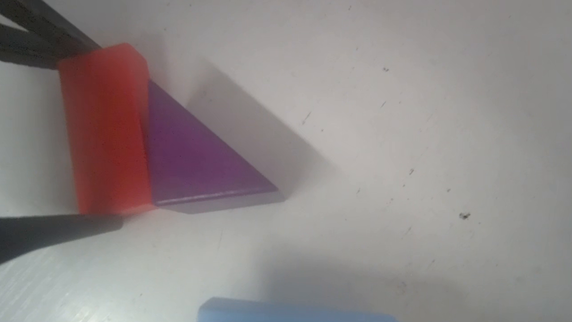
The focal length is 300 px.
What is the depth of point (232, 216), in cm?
12.1
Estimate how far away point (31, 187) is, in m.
0.126
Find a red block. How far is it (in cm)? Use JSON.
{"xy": [102, 77], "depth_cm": 11.2}
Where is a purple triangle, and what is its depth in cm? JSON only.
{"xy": [200, 176], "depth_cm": 10.3}
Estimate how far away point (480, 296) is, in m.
0.111
